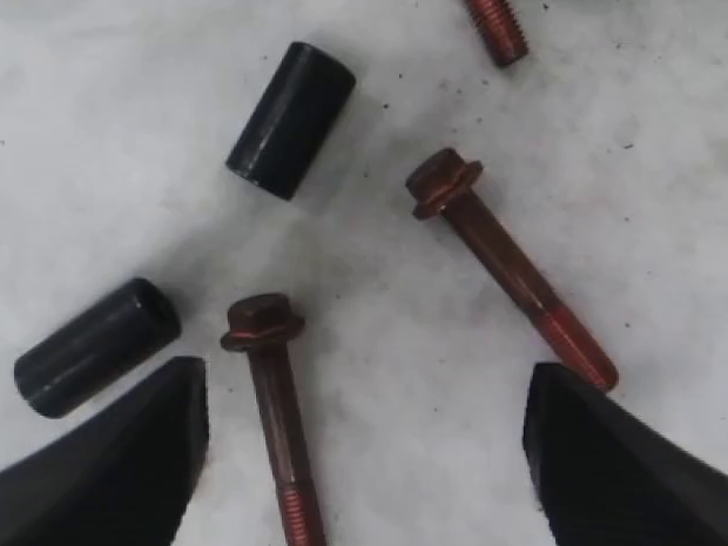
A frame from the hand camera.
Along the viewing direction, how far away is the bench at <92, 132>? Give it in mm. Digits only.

145

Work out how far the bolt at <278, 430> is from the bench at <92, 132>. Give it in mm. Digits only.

88

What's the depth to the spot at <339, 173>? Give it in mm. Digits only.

149

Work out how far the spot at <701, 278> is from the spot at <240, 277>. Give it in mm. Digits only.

123

